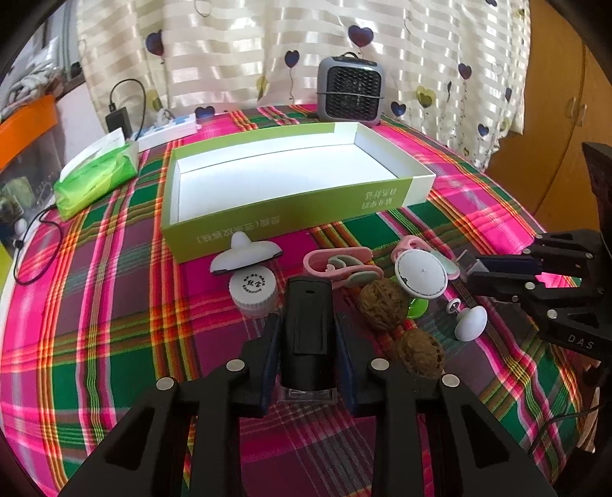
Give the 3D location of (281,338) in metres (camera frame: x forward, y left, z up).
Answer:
(0.106, 0.012, -0.037)

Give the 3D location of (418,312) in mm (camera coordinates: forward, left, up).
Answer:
(134, -71, -34)

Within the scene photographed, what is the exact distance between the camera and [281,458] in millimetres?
83

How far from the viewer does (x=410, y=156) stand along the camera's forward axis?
21.8 centimetres

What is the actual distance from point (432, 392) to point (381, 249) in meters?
0.124

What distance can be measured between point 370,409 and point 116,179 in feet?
1.108

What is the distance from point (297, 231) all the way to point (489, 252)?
0.188m

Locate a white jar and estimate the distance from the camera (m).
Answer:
[253, 292], 0.124 m

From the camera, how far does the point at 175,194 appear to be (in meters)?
0.190

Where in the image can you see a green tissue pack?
(95, 179)

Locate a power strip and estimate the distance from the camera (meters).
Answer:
[168,127], 0.313 meters

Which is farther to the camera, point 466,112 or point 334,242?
point 466,112

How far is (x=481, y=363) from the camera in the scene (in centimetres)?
11.3

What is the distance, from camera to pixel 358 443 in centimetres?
8.9

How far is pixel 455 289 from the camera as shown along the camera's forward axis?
0.152 metres

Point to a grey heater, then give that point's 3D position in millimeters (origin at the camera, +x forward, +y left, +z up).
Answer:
[350, 89], at (316, -74, 286)

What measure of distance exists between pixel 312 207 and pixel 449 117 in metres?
0.858

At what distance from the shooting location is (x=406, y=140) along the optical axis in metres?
0.357

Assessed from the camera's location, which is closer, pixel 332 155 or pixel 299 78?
pixel 332 155

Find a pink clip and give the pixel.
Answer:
(340, 265)

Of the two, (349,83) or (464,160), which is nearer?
(349,83)

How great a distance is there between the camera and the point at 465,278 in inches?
5.58
